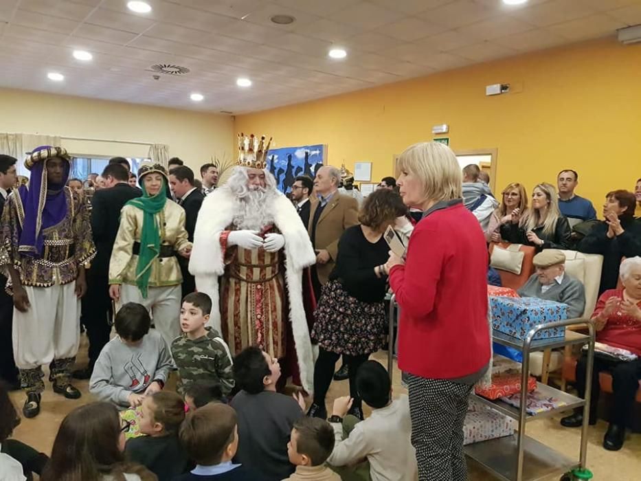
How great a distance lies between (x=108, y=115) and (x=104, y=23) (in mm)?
4852

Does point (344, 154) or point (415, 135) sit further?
point (344, 154)

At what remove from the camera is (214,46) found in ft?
17.7

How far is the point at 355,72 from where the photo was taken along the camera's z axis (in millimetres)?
6430

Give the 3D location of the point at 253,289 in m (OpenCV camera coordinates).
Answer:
(-0.39, 0.28, 2.86)

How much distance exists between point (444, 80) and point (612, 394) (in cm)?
452

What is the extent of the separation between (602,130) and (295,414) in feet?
14.5

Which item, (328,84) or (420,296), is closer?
(420,296)

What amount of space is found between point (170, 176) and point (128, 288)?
1.22 m

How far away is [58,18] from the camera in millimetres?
4715

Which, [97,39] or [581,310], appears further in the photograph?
[97,39]

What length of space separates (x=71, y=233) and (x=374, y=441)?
2146 millimetres

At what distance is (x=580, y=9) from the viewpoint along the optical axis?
4.05 meters

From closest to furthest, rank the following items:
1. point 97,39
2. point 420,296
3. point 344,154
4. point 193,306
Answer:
point 420,296
point 193,306
point 97,39
point 344,154

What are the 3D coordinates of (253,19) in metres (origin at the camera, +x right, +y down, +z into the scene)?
(-0.61, -2.00, 4.54)

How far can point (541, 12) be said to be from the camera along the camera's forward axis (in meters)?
4.13

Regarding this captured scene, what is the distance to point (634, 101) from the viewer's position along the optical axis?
4578mm

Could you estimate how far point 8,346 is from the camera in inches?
128

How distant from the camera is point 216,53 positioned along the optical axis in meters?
5.70

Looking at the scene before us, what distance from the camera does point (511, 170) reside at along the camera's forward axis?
5.67 metres

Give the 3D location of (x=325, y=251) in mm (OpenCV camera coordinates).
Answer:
(38, 78, 3447)

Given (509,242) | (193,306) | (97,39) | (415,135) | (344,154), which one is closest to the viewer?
(193,306)

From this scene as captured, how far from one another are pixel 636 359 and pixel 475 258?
186 cm
